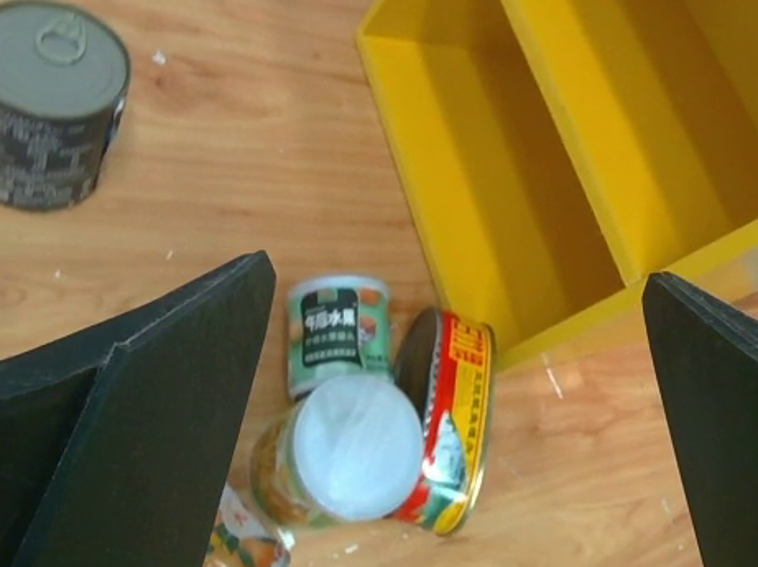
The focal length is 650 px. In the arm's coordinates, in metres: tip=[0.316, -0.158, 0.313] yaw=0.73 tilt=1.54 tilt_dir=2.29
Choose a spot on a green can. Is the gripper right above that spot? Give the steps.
Green can: pixel (337, 313)
Where the gripper would land: (174, 513)
Offset right in the picture ≈ 0.052 m
Offset up in the picture ≈ 0.111 m
Picture right, in the arm's axes = (cos(yaw), sin(yaw)) = (cos(0.73), sin(0.73)) = (0.745, 0.667)
Picture up, in the arm's axes = (-sin(yaw), cos(yaw)) = (-0.667, 0.745)
Move = offset right × picture right + offset up × picture up = 0.052 × (0.745, 0.667) + 0.111 × (-0.667, 0.745) = (-0.035, 0.117) m
Goal = tip + move = (0.316, -0.158) + (-0.035, 0.117) = (0.281, -0.041) m
Distance to move = √((-0.035)² + 0.117²) = 0.122 m
Lined up (within 0.02 m)? 0.122 ≥ 0.02, so no
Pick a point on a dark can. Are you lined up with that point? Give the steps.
Dark can: pixel (48, 71)
Where the gripper would land: (174, 513)
Offset right in the picture ≈ -0.138 m
Offset up in the picture ≈ 0.170 m
Picture right, in the arm's axes = (cos(yaw), sin(yaw)) = (cos(0.73), sin(0.73)) = (0.745, 0.667)
Picture up, in the arm's axes = (-sin(yaw), cos(yaw)) = (-0.667, 0.745)
Move = offset right × picture right + offset up × picture up = -0.138 × (0.745, 0.667) + 0.170 × (-0.667, 0.745) = (-0.216, 0.035) m
Goal = tip + move = (0.316, -0.158) + (-0.216, 0.035) = (0.100, -0.123) m
Distance to move = √((-0.216)² + 0.035²) = 0.219 m
Lined up (within 0.02 m)? 0.219 ≥ 0.02, so no
